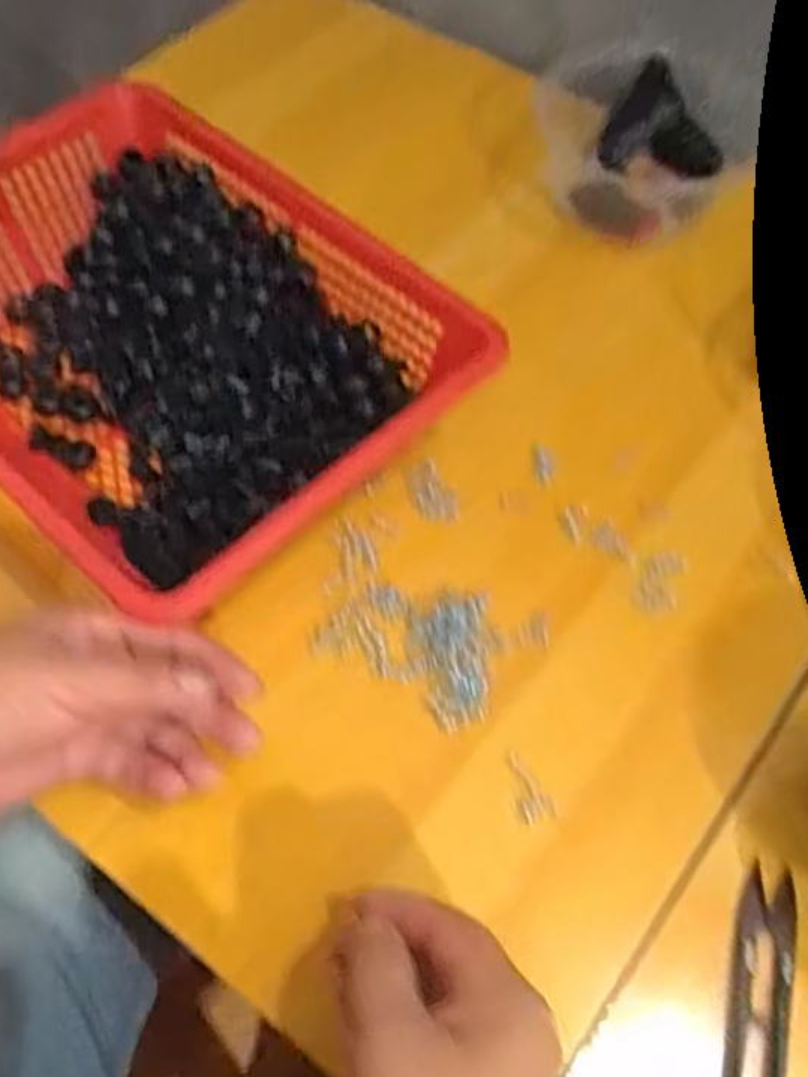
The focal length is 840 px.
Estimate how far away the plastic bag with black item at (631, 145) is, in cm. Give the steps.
Opposite edges: (568, 65), (663, 231)
Physical span ≈ 12.1 cm
Span in the image = √((663 - 568)² + (231 - 65)²) = 191 px
Distance = focal length · physical span / span in the image = 840 · 12.1 / 191 = 53.2 cm
